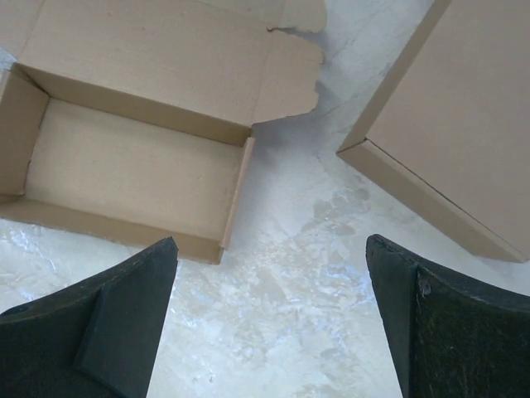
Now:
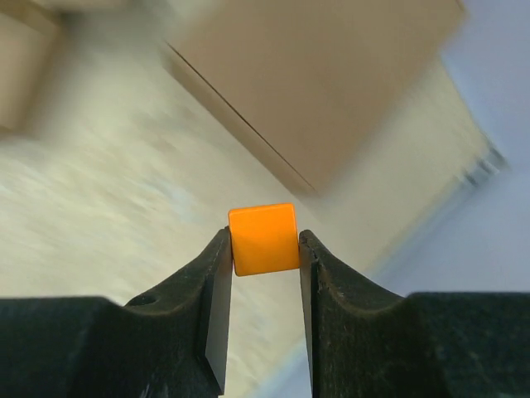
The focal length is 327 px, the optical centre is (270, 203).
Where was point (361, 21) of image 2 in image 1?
out of view
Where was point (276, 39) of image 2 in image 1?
[466, 113]
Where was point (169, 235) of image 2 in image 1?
[358, 320]
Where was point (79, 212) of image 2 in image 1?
[275, 310]
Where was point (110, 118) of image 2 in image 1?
[293, 213]
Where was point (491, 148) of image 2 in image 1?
out of view
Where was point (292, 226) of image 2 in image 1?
moved
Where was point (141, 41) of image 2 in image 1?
[312, 132]
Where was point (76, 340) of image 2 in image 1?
on the gripper
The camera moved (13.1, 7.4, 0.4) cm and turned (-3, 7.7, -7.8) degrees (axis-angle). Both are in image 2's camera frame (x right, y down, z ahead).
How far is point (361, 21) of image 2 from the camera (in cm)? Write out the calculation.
Same point in image 1: out of view, so can't triangulate
Estimated depth ~ 30.2 cm
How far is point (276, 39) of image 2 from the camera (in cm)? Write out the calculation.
Same point in image 1: (466, 113)
Lens distortion: small
With the camera's turn undone = (466, 113) rotated by (3, -7.7, 7.8) degrees = (423, 124)
Shift in x = 423 - 276 = 147 px
Pixels from centre = 423 - 270 = 153 px
Depth = (focal length * move right - pixels from centre * move ahead) / shift = (327 * 13.1 - 153 * 0.4) / 147 = (4283.7 - 61.2) / 147 = 4222.5 / 147 = 28.7 cm
